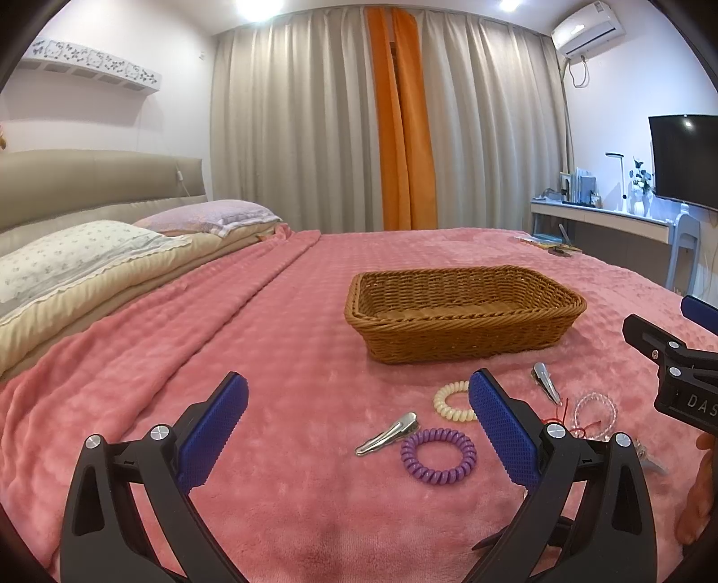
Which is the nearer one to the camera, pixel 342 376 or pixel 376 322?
pixel 376 322

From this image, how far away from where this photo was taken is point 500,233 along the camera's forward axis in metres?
1.268

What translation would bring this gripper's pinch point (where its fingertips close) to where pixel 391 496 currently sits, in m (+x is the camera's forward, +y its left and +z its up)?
(0.011, -0.021, -0.093)

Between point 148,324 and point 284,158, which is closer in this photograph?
point 148,324

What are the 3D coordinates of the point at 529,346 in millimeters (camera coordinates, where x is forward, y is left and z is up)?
(278, -202, -59)

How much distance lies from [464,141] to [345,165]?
96.5cm

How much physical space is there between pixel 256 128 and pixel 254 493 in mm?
2364

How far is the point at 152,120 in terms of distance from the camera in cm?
108.0

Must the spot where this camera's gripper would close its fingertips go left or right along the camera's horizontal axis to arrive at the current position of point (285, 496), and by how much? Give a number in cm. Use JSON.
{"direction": "left", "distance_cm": 4.8}

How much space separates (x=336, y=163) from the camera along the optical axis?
1.884 m

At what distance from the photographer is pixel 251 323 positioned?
413mm

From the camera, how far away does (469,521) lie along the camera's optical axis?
0.114 metres

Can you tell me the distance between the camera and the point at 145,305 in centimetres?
41.1

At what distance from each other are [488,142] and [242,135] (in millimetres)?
2002

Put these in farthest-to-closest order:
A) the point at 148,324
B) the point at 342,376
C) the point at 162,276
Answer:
1. the point at 162,276
2. the point at 148,324
3. the point at 342,376

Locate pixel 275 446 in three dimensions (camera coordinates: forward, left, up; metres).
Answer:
(0.187, 0.065, -0.117)

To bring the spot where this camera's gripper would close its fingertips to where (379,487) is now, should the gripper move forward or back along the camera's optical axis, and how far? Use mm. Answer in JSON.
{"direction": "forward", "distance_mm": 19}

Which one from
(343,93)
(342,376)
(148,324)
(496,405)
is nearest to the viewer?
(496,405)

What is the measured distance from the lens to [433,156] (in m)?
1.898

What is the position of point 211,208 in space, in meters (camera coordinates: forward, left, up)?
(0.880, 0.544, 0.325)

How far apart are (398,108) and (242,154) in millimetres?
1288

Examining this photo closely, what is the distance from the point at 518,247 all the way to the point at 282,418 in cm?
98.4

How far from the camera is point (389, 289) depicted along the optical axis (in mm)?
421

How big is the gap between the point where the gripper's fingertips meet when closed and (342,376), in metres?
0.155

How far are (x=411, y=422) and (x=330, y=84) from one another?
228.4 cm

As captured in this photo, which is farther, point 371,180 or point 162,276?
point 371,180

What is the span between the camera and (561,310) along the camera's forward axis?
0.783ft
